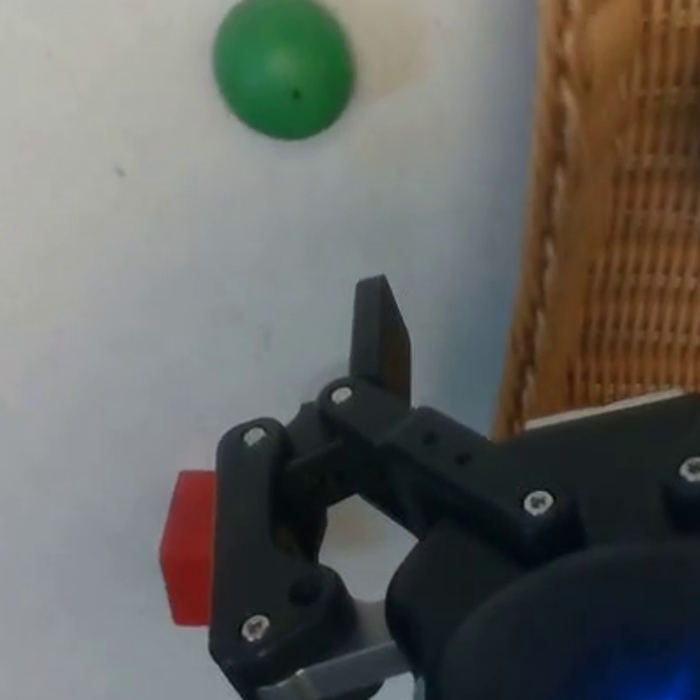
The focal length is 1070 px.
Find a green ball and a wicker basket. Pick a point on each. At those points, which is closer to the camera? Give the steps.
Green ball: pixel (281, 52), depth ≈ 31.6 cm
Wicker basket: pixel (651, 290), depth ≈ 39.8 cm
Compare the depths: 31.6 < 39.8
Closer to the camera: green ball
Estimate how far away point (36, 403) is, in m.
0.45
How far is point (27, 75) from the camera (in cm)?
36.1
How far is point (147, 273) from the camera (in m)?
0.41
